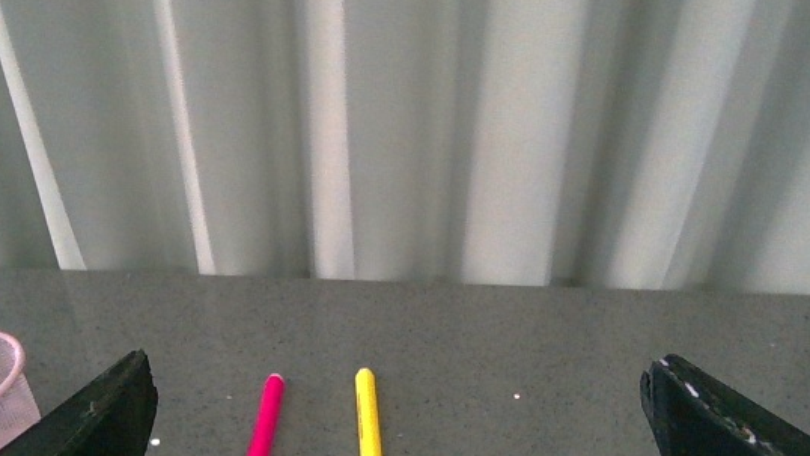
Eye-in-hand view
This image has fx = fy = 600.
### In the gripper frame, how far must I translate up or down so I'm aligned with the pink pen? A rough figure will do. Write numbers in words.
twenty-nine centimetres down

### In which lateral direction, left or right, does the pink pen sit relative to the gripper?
left

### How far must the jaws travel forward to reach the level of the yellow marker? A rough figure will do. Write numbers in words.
twenty-five centimetres

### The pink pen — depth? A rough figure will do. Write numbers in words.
forty-four centimetres

